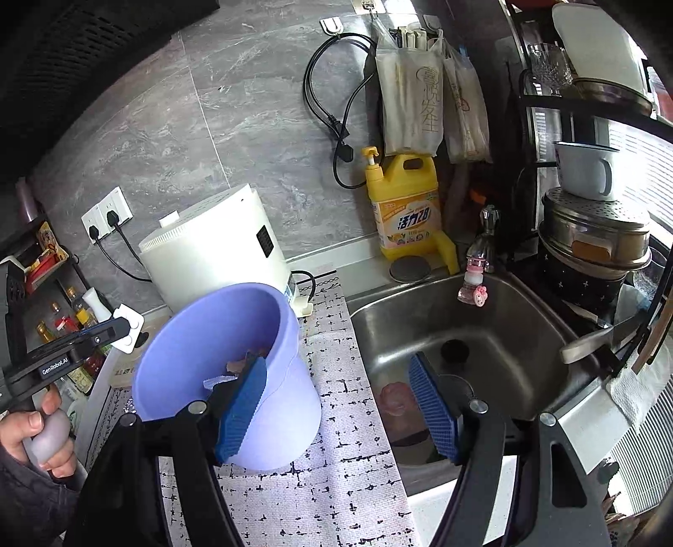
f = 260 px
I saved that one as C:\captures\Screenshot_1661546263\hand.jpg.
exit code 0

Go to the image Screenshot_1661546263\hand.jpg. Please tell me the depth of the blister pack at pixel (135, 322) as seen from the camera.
18.7 cm.
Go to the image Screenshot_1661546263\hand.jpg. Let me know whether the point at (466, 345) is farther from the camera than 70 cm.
No.
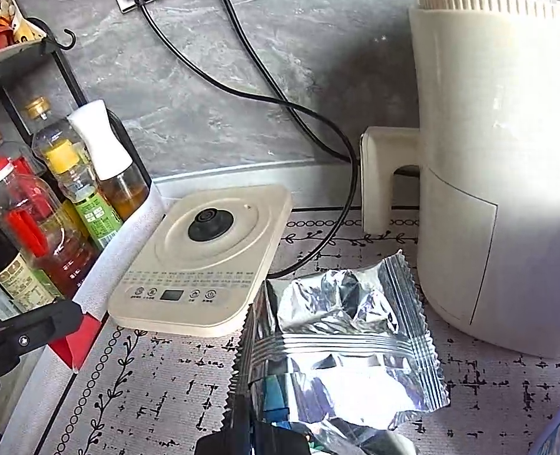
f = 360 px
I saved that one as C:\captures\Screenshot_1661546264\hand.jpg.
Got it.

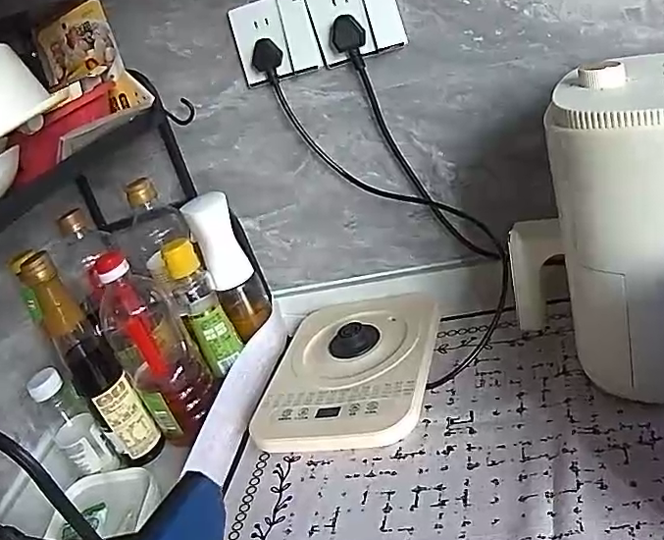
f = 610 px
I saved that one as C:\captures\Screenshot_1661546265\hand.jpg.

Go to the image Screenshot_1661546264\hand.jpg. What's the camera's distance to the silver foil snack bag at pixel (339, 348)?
11.2 cm.
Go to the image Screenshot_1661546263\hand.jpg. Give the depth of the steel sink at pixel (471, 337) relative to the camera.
48.4 cm.
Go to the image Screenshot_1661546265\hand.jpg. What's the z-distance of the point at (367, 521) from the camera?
45.4 cm.
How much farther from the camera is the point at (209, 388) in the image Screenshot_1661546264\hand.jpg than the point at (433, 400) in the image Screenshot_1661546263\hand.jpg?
19.6 cm.
